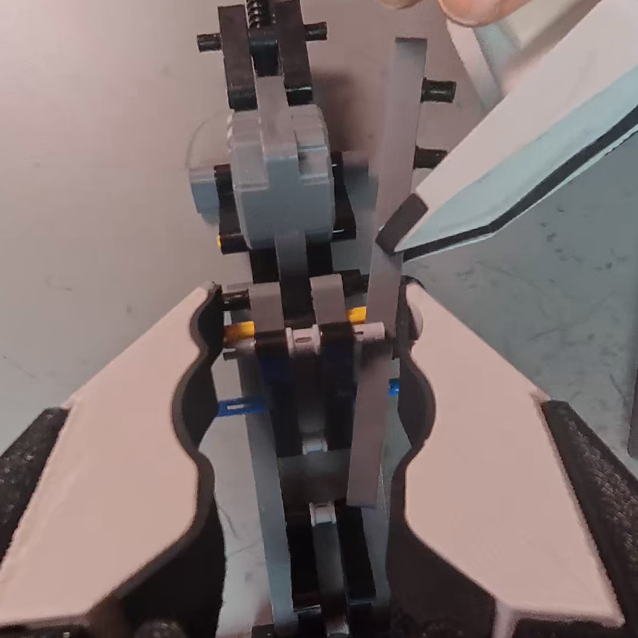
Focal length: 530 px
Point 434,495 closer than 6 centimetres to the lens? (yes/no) no
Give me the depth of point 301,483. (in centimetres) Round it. The camera is 16 centimetres from point 301,483.
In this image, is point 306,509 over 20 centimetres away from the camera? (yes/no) no
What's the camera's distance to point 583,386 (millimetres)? The camera is 184 millimetres from point 583,386.
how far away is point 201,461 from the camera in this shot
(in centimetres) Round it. I'd say 8 centimetres.
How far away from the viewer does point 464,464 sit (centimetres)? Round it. The camera is 8 centimetres from point 464,464.
